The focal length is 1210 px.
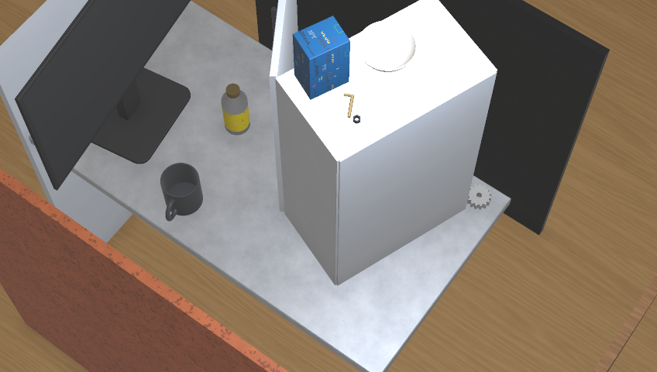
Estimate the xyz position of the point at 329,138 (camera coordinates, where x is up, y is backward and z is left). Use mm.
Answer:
(82, -2066, -2)

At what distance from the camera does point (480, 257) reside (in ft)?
10.972

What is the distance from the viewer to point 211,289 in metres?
3.300

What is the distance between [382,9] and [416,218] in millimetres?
717

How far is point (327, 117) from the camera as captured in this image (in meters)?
2.085

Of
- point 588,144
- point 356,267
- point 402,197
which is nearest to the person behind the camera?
point 402,197

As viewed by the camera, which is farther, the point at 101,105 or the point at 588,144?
the point at 588,144

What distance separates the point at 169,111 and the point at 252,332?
0.788m

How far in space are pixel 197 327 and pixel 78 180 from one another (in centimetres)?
105.1

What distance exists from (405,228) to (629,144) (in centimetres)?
126.5

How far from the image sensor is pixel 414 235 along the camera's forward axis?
2552mm

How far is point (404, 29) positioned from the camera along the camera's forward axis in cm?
213.6

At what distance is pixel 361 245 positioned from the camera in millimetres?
2418

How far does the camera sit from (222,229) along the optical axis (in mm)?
2586

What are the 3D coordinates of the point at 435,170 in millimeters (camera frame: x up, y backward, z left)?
(31, -2326, -205)

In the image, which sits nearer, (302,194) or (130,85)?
(302,194)

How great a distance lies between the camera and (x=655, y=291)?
2.179 m
